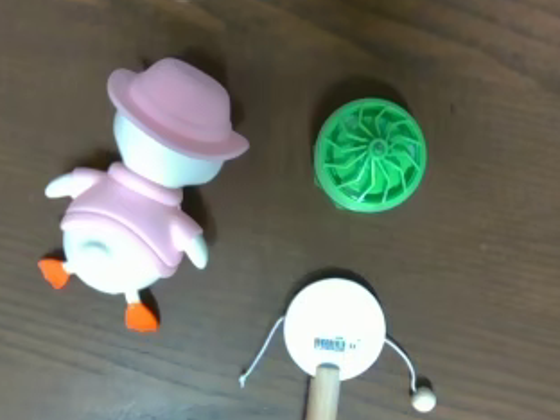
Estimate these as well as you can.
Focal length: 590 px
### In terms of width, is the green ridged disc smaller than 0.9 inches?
No.

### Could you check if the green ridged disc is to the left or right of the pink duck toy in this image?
Right.

